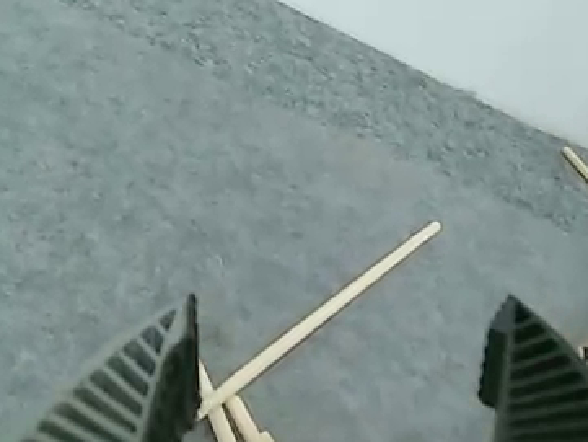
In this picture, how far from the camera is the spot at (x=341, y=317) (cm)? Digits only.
26

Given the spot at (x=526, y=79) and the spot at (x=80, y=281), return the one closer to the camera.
spot at (x=80, y=281)

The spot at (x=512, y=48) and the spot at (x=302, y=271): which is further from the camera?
spot at (x=512, y=48)

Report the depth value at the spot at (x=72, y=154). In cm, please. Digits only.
24

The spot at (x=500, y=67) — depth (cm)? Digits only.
49

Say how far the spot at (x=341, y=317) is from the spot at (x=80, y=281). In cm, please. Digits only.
9

